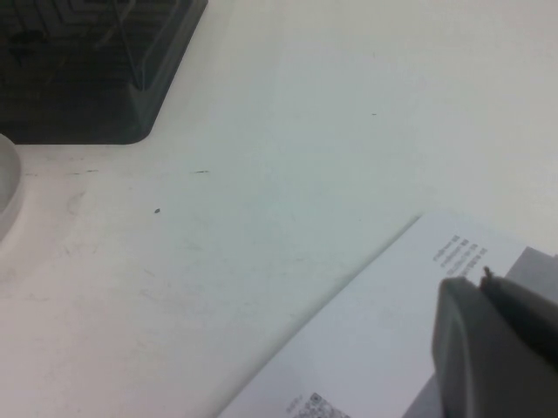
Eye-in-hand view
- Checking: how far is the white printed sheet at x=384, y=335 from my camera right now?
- Approximately 25.4 centimetres
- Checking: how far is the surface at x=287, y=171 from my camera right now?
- Approximately 36.4 centimetres
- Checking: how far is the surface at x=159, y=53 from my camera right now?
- Approximately 44.9 centimetres
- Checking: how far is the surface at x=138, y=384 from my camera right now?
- Approximately 24.9 centimetres
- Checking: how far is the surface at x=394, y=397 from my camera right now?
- Approximately 22.8 centimetres
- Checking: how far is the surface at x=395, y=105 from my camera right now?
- Approximately 41.9 centimetres
